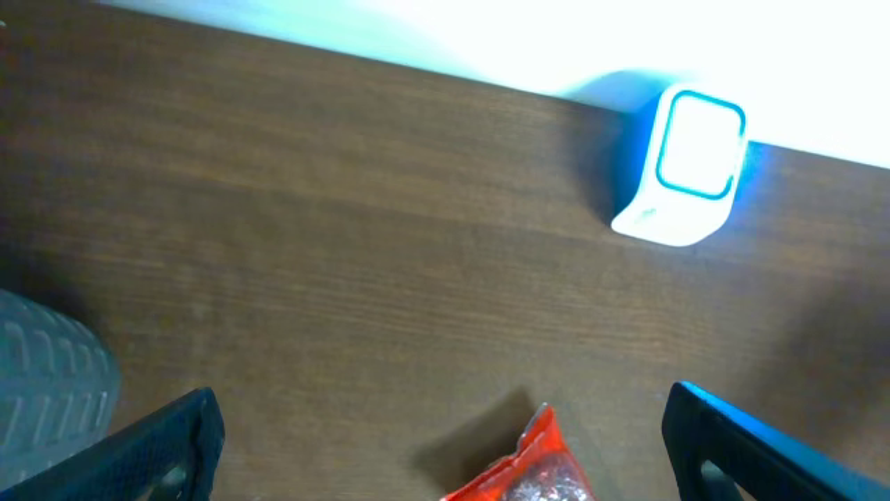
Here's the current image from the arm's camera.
[request] Determine the 3D coordinates of the glowing barcode scanner in the camera frame, defined as x right, y down, z forward, and express them in millimeters.
[reply] (199, -59, 387)
[request] xyz of the red crinkly plastic snack packet relative to the camera, in millimeters, axes x right, y down, z forward.
[reply] (66, 165, 331)
